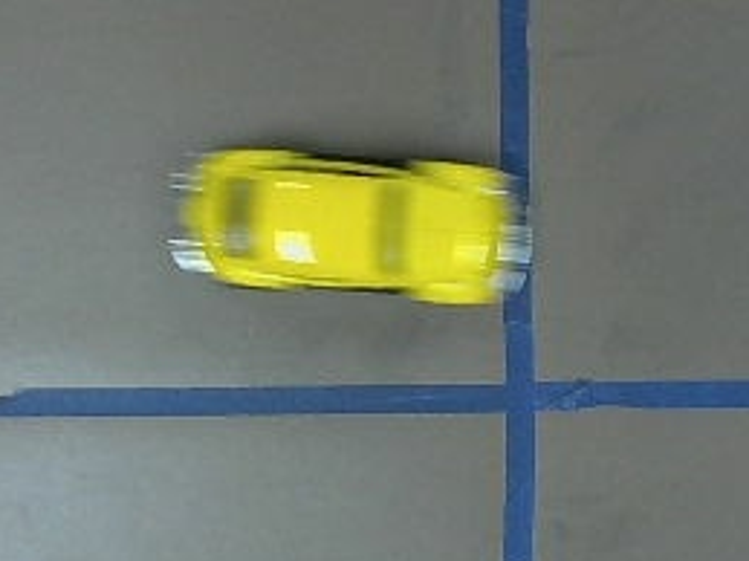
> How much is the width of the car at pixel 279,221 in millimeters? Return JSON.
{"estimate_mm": 45}
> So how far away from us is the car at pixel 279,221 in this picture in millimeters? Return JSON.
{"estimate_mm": 450}
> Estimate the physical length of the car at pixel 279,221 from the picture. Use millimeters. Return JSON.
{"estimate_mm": 122}
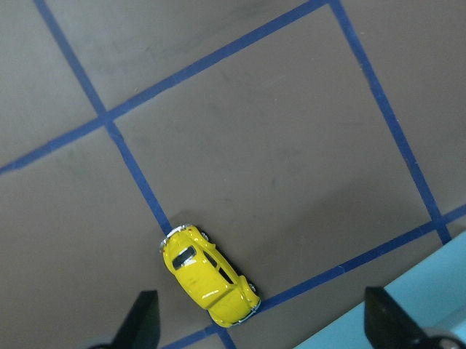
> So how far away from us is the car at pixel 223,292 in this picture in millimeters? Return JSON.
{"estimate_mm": 314}
